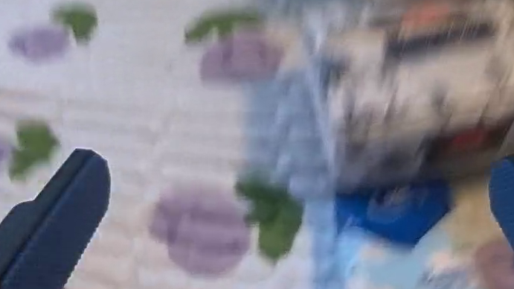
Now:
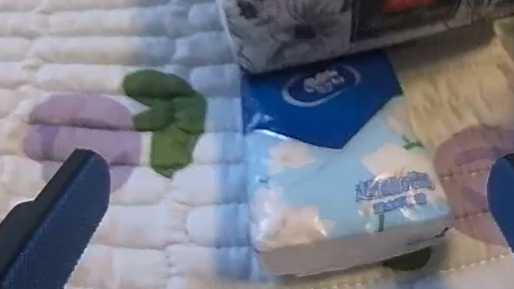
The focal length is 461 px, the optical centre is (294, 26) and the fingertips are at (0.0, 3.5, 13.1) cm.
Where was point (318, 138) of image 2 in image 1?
[394, 239]
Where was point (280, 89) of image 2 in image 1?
[367, 199]
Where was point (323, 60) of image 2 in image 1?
[401, 182]
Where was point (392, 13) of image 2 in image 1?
[452, 152]
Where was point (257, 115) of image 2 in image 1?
[350, 217]
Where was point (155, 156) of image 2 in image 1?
[262, 245]
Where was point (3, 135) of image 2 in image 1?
[132, 219]
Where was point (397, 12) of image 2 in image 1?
[456, 151]
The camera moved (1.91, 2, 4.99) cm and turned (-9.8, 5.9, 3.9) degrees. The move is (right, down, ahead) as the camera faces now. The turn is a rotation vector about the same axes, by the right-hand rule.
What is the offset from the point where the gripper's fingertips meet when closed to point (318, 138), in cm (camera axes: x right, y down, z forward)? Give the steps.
In image 1: (394, 239)
Lens distortion: too large to triangulate
Depth ≈ 12.6 cm
Right of the camera = (x − centre x) × depth ÷ focal length = (318 − 294) × 12.6 ÷ 461 = 0.7 cm
Down from the camera = (y − centre y) × depth ÷ focal length = (138 − 26) × 12.6 ÷ 461 = 3.1 cm
Offset = (right, down, depth) − fingertips = (0.7, 3.1, 12.6) − (0.0, 3.5, 13.1) = (0.7, -0.4, -0.5) cm
Between the fingers? yes
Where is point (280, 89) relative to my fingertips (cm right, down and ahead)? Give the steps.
In image 1: (367, 199)
Lens distortion: too large to triangulate
Depth ≈ 14.2 cm
Right of the camera = (x − centre x) × depth ÷ focal length = (280 − 294) × 14.2 ÷ 461 = -0.4 cm
Down from the camera = (y − centre y) × depth ÷ focal length = (89 − 26) × 14.2 ÷ 461 = 1.9 cm
Offset = (right, down, depth) − fingertips = (-0.4, 1.9, 14.2) − (0.0, 3.5, 13.1) = (-0.4, -1.6, 1.1) cm
Between the fingers? no
